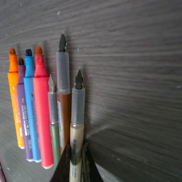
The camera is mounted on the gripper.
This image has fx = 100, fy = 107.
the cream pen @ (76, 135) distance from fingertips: 0.019 metres.
